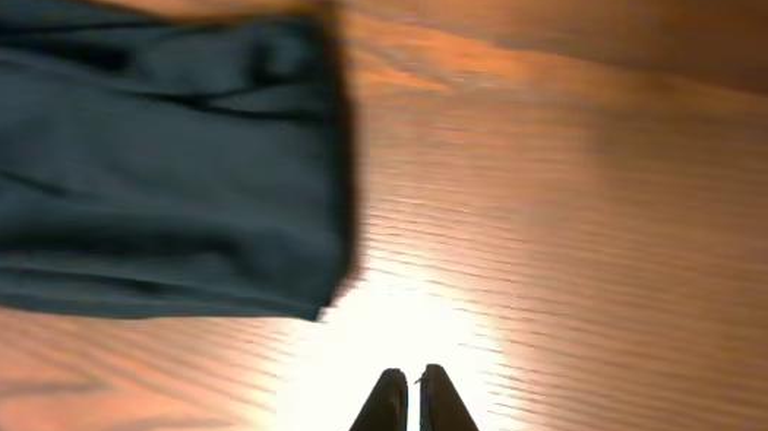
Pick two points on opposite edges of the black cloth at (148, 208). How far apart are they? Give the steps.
Physical span ≈ 14.9 cm
Opposite edges: (148, 316), (150, 18)
Span in the image = sqrt((150 - 148)^2 + (316 - 18)^2) = 298 px
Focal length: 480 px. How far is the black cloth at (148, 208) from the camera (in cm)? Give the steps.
Depth = focal length * physical span / span in the image = 480 * 14.9 / 298 = 24.0 cm
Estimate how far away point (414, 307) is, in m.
0.218
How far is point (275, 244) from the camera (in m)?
0.227
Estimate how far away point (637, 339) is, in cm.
19.8
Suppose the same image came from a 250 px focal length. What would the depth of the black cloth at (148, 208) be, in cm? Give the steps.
Depth = focal length * physical span / span in the image = 250 * 14.9 / 298 = 12.5 cm
